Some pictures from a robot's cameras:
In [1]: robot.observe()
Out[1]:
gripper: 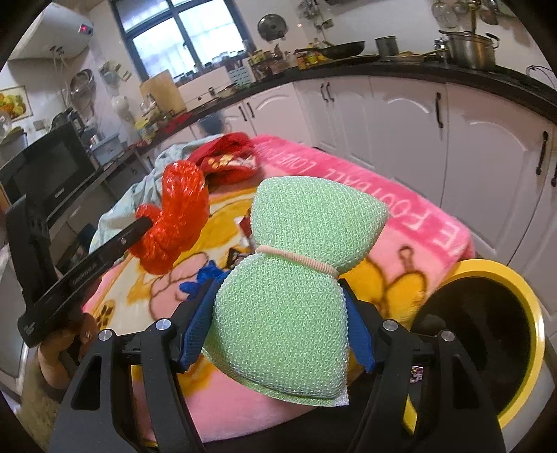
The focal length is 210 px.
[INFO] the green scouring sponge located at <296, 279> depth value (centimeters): 10
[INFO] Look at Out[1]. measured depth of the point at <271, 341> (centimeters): 8
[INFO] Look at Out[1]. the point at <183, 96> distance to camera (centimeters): 158
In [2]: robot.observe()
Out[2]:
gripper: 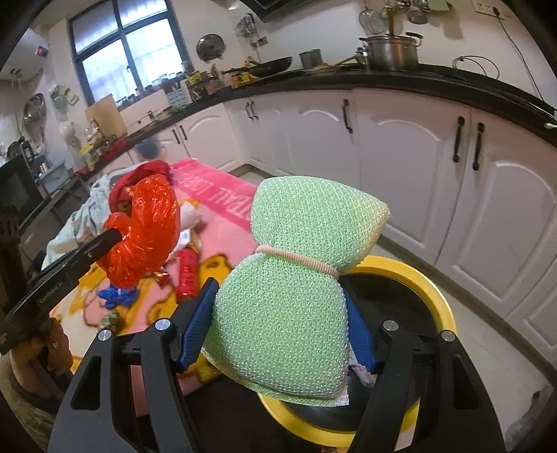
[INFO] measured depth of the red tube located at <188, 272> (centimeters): 28
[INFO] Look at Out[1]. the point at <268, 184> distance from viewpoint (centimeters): 13
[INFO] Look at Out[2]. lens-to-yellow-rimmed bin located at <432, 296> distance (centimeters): 22
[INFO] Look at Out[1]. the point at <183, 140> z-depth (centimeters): 133
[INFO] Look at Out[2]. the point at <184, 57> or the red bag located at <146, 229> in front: red bag located at <146, 229>
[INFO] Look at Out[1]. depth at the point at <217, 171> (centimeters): 48
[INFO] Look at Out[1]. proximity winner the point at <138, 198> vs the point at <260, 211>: point at <260, 211>
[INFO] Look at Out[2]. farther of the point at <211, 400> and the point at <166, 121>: point at <166, 121>
